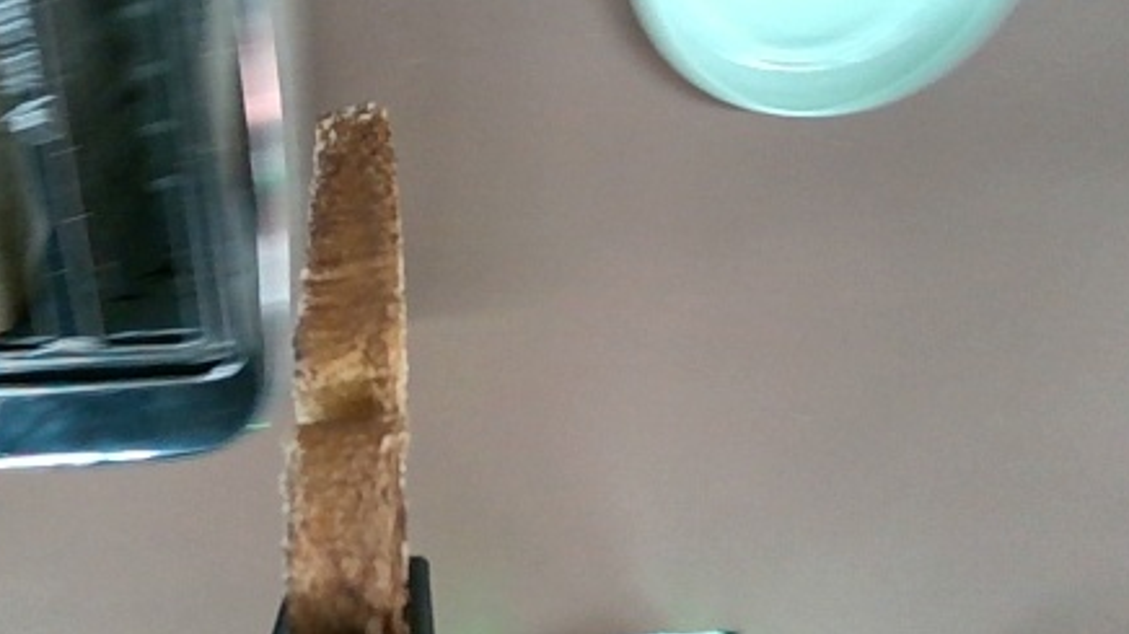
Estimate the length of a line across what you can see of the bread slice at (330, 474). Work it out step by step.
True span ≈ 1.5 cm
Opposite edges: (286, 474), (405, 474)
Span in the image = 405 − 286 = 119 px
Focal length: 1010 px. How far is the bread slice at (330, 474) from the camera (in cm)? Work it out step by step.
Depth = focal length × true span ÷ span in the image = 1010 × 1.5 ÷ 119 = 12.7 cm
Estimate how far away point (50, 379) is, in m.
0.35
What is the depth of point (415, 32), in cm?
49.6
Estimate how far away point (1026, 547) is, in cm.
68.6
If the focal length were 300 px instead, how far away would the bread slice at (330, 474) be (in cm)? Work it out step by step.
Depth = focal length × true span ÷ span in the image = 300 × 1.5 ÷ 119 = 3.8 cm
